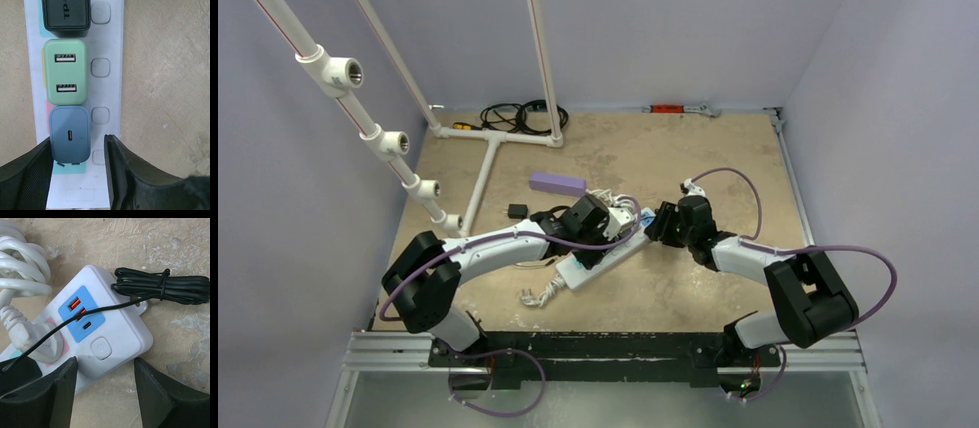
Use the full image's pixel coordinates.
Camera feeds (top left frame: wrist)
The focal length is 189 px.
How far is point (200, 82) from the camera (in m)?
0.191
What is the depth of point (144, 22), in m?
0.175
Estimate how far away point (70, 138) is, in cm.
12.7
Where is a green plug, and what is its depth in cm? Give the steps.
Pixel: (65, 72)
Edges: (63, 39), (65, 105)
Span in the image = √((65 - 63)² + (105 - 39)²) = 66 px
Physical span ≈ 4.0 cm
Depth = focal length · physical span / span in the image = 189 · 4.0 / 66 = 11.5 cm
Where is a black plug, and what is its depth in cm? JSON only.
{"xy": [66, 15], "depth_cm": 11.4}
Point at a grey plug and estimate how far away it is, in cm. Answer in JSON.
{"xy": [69, 133], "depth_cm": 12.6}
